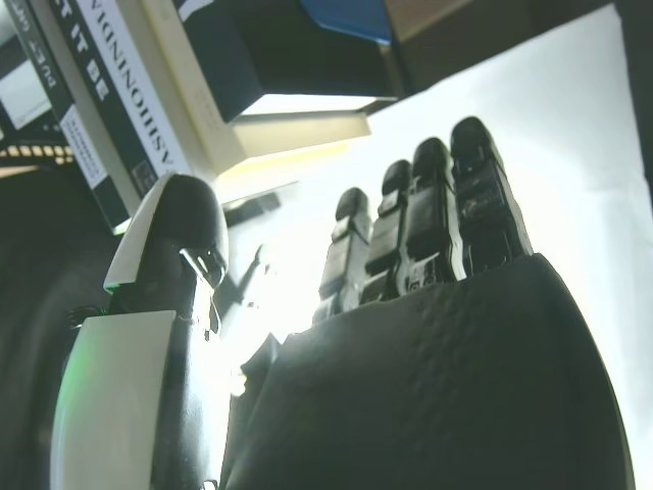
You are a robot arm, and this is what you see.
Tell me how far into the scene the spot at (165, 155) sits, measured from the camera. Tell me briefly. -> Estimated at 21.1 centimetres.
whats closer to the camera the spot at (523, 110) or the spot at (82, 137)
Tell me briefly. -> It looks like the spot at (82, 137) is nearer.
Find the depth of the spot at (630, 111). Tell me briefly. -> Around 35.9 centimetres.
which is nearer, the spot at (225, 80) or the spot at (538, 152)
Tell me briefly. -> Pretty sure it's the spot at (225, 80).
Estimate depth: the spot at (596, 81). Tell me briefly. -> Estimated at 36.2 centimetres.
